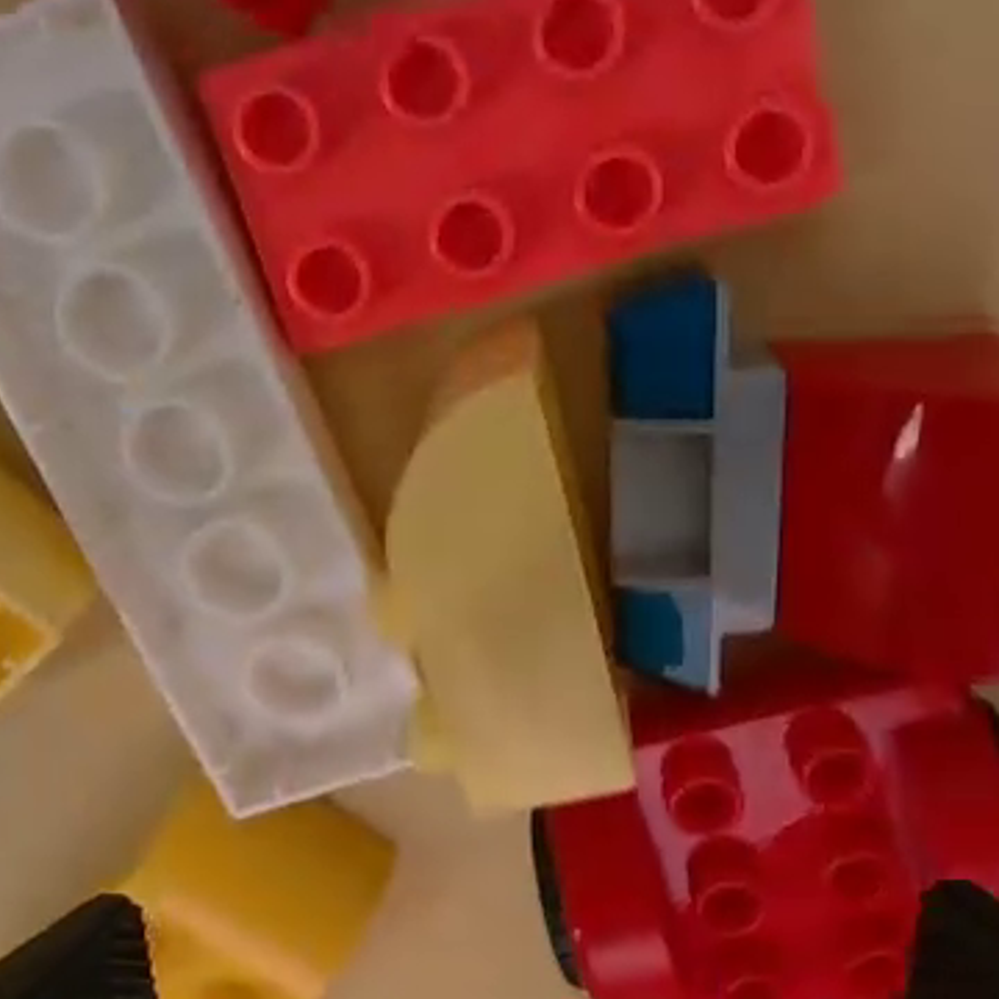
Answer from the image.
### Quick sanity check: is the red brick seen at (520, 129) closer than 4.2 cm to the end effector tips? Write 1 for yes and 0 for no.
0

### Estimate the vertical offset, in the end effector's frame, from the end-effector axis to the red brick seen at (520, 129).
6.3 cm up

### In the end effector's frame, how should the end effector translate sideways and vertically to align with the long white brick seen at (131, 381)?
4.8 cm to the left, 3.5 cm up

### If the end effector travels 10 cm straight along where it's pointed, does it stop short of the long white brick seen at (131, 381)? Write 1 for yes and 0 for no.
0

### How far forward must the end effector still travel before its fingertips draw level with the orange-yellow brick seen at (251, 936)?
4.5 cm

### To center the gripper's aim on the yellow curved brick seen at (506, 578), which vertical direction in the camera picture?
up

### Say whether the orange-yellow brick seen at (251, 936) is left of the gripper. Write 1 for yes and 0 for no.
1

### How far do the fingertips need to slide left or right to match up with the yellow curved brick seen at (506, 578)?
0.3 cm to the left

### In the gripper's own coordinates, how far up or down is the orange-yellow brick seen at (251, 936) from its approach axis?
4.4 cm down

